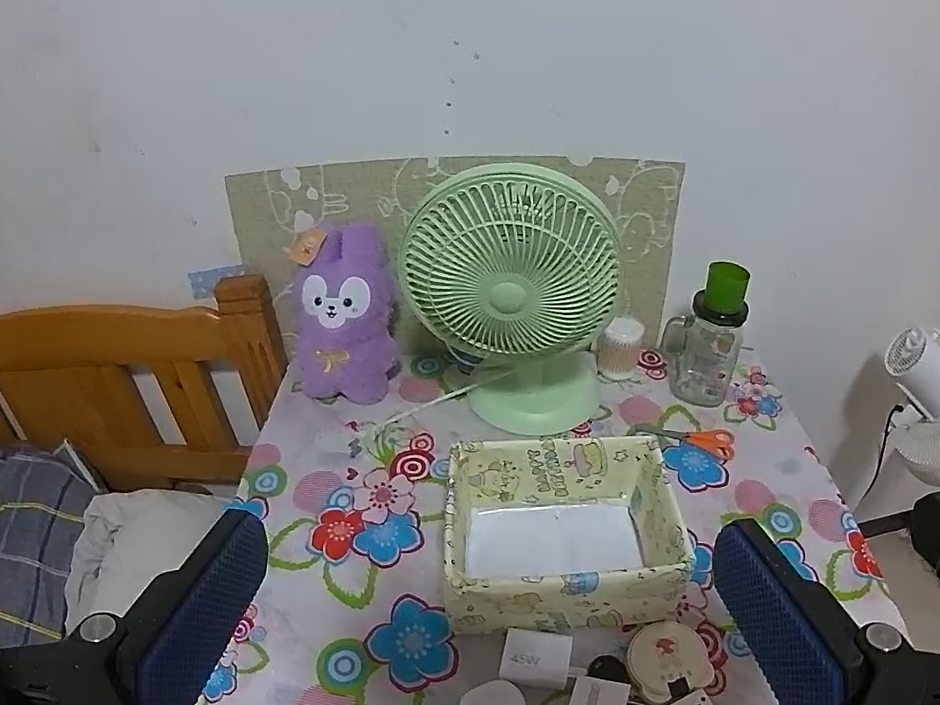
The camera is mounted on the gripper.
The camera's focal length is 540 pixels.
In the wrist camera image, does the wooden bed headboard located at (59,366) need to be moved right or left to be at the purple plush rabbit?

right

Judging by the image, which way, down or up, should the purple plush rabbit go to reach the pale yellow patterned box located at (515,473)?

down

hey, in this photo is the pale yellow patterned box located at (515,473) on the left or right side of the wooden bed headboard located at (59,366)?

right

In the picture, is the wooden bed headboard located at (59,366) further left or further right than the green desk fan?

left

